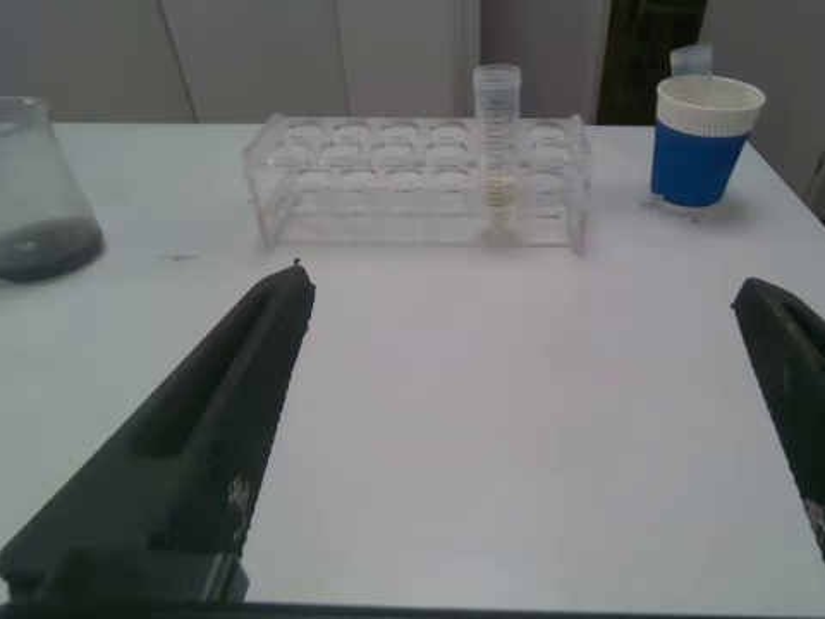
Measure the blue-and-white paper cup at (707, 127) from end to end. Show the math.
Real span ≈ 10.5 cm
Opposite edges: (703, 211), (711, 75)
Apparent span = √((711 - 703)² + (211 - 75)²) = 136 px
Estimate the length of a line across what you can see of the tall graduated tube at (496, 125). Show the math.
Real span ≈ 10.4 cm
Opposite edges: (496, 64), (496, 222)
Apparent span = 222 - 64 = 158 px
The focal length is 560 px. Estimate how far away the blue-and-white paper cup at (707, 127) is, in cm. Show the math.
Distance from the camera = focal length · real span / apparent span = 560 · 10.5 / 136 = 43.2 cm
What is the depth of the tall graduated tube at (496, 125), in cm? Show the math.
Distance from the camera = focal length · real span / apparent span = 560 · 10.4 / 158 = 36.9 cm
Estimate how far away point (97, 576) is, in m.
0.06
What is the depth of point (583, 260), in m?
0.41
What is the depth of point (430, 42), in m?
1.06
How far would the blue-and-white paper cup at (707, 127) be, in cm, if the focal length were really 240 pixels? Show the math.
Distance from the camera = focal length · real span / apparent span = 240 · 10.5 / 136 = 18.5 cm
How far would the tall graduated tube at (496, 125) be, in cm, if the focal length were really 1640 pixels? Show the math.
Distance from the camera = focal length · real span / apparent span = 1640 · 10.4 / 158 = 107.9 cm
